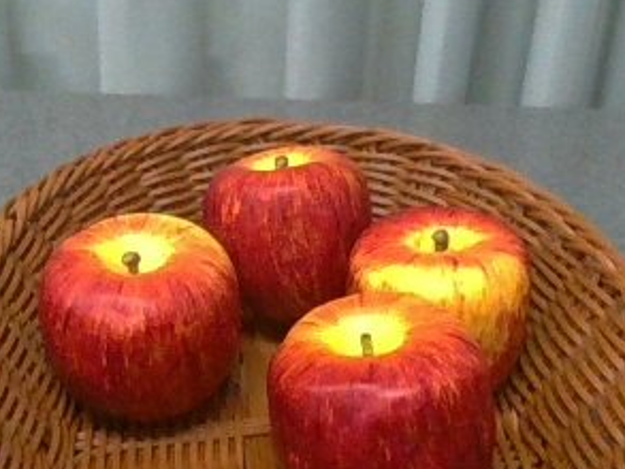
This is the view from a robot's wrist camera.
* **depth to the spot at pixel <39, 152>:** 53.8 cm
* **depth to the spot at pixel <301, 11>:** 62.9 cm
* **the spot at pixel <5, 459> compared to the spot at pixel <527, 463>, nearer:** the spot at pixel <5, 459>
